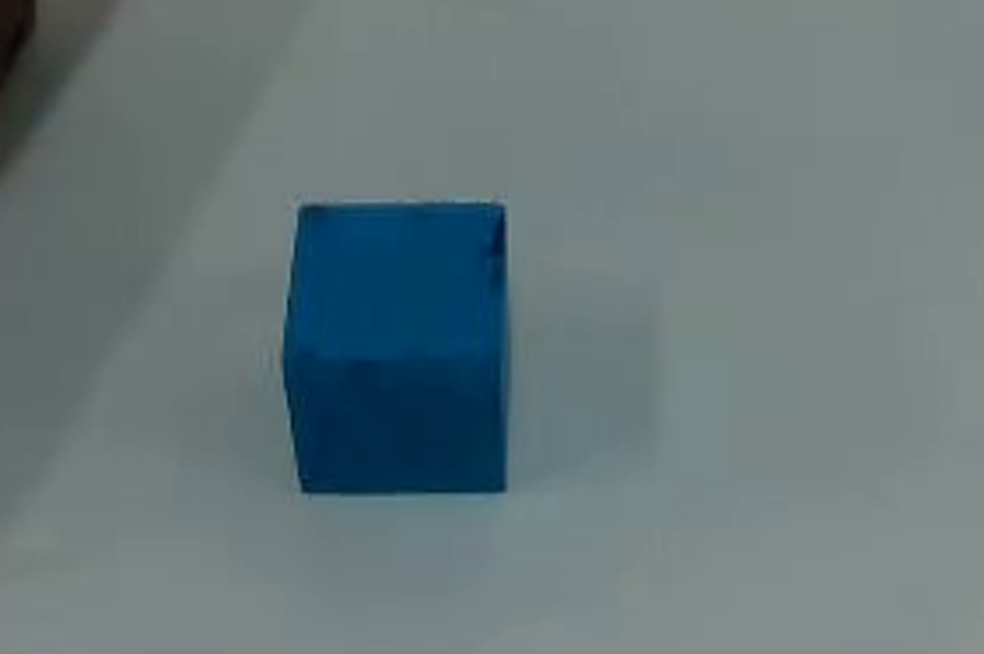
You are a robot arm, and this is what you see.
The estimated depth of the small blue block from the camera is 0.475 metres.
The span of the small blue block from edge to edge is 0.049 metres.
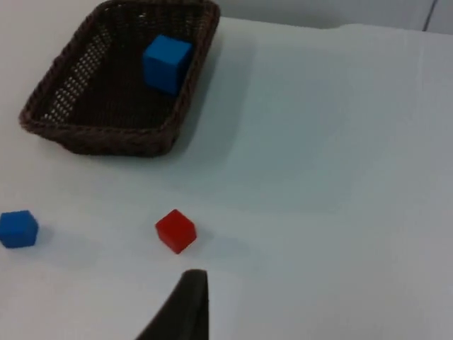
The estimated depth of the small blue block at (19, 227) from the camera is 0.445 metres.
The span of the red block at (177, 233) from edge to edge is 0.038 metres.
